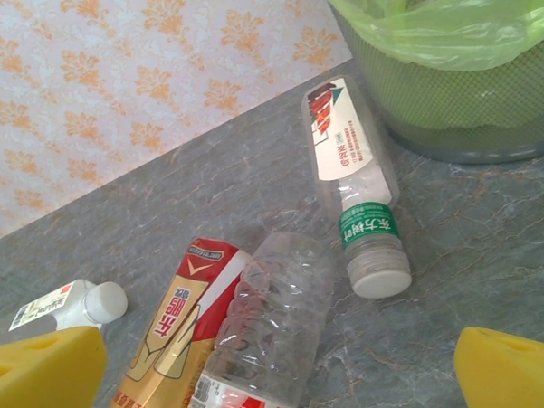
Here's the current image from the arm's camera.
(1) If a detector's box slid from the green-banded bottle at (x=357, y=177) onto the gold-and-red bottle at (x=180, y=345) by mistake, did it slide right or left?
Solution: left
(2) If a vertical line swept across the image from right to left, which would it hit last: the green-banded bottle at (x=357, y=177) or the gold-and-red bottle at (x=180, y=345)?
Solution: the gold-and-red bottle
